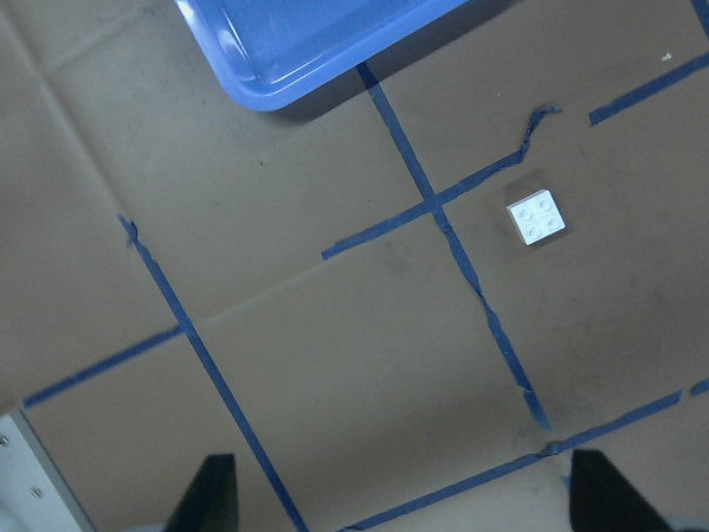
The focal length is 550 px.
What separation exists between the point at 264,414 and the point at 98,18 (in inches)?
14.24

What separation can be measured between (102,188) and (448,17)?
319 millimetres

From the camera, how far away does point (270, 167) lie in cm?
45.6

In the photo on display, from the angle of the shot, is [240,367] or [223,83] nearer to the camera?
[223,83]

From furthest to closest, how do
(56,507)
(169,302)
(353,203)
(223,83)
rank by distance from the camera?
1. (56,507)
2. (169,302)
3. (353,203)
4. (223,83)

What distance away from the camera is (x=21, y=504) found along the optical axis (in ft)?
1.75

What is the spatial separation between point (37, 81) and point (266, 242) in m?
0.24

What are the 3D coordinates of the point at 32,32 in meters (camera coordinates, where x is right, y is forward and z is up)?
(-0.268, 0.458, 0.194)

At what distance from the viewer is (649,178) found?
16.71 inches

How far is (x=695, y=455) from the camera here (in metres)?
0.46

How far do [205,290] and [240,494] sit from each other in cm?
19.5

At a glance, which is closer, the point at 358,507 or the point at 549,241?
the point at 549,241

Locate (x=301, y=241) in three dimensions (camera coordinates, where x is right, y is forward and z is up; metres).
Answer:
(-0.045, 0.464, 0.021)

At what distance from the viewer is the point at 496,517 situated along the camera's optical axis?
0.49 metres

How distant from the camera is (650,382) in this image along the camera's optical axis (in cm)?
45.3

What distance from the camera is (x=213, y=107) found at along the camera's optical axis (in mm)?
452

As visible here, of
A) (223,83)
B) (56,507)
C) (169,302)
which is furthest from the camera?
(56,507)

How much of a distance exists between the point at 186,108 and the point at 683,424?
19.29 inches

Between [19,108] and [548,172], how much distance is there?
445mm

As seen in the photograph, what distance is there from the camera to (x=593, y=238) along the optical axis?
0.44 metres

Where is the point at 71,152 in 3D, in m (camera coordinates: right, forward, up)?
(-0.242, 0.473, 0.097)

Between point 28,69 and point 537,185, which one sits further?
point 28,69

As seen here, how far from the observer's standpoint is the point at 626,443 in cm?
46.4
